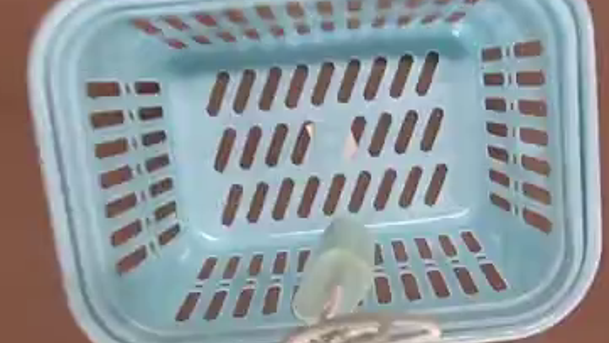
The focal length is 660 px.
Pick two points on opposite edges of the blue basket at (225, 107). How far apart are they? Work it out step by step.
Physical size ≈ 32.2 cm
Edges: (45, 182), (596, 130)
Apparent size = √((596 - 45)² + (182 - 130)²) = 553 px
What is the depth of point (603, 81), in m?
0.552
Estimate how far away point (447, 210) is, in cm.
56.6
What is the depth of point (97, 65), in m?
0.407
